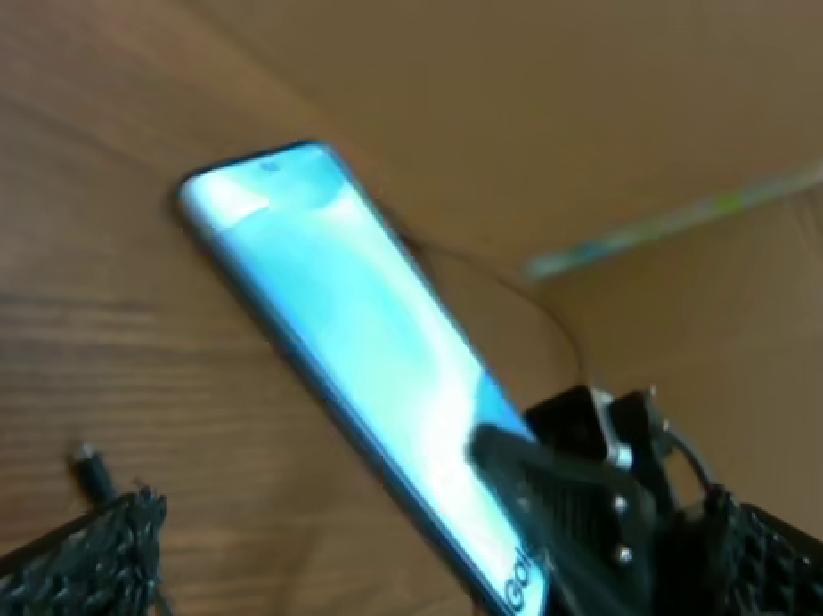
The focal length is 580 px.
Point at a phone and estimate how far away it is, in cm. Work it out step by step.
Pixel: (284, 216)
Endpoints: (242, 158), (548, 581)
Size in the image = sqrt((548 - 242)^2 + (581 - 158)^2) = 522 px
Physical size ≈ 15.5 cm
Distance from the camera = focal length * physical size / size in the image = 580 * 15.5 / 522 = 17.2 cm
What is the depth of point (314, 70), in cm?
51.8
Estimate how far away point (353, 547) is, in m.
0.409
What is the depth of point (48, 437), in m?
0.255
